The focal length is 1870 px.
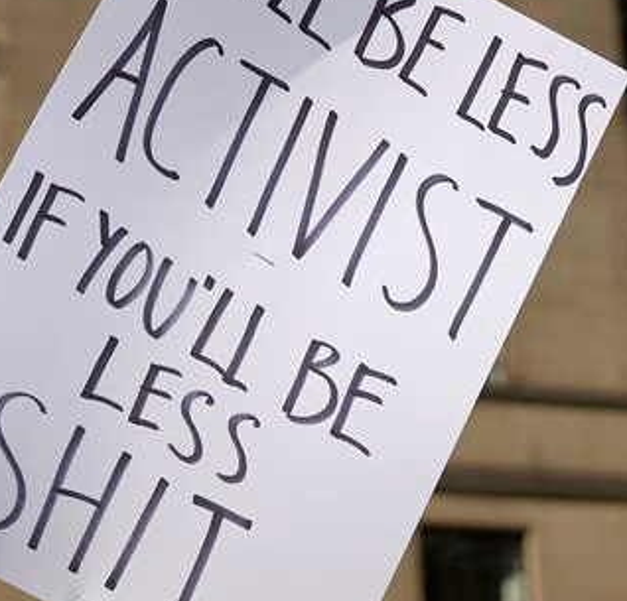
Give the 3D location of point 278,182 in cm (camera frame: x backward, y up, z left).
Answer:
(-393, 25, 7)

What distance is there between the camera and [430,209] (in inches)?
158

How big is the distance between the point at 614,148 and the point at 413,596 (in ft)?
19.7

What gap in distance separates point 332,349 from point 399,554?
0.44m

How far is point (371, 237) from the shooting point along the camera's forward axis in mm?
3979

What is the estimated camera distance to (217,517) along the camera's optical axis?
12.0 feet

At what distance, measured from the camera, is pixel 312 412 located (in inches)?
149

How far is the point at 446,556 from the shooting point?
19.8 metres

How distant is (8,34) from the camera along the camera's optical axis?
65.3 ft

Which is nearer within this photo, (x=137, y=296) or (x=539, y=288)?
(x=137, y=296)

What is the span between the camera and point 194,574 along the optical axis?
3597 mm

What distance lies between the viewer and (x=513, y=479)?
20.0m

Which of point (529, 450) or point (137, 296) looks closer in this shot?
point (137, 296)

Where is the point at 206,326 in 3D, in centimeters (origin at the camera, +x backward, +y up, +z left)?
(-375, -5, 22)

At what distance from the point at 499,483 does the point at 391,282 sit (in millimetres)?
16215

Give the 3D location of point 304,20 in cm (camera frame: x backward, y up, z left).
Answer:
(-419, 63, 2)

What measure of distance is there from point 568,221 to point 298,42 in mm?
17345

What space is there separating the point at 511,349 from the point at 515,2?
4.24m

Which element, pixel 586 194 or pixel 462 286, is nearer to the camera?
pixel 462 286

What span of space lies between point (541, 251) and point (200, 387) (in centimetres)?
84

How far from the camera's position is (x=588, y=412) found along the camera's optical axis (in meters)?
20.6
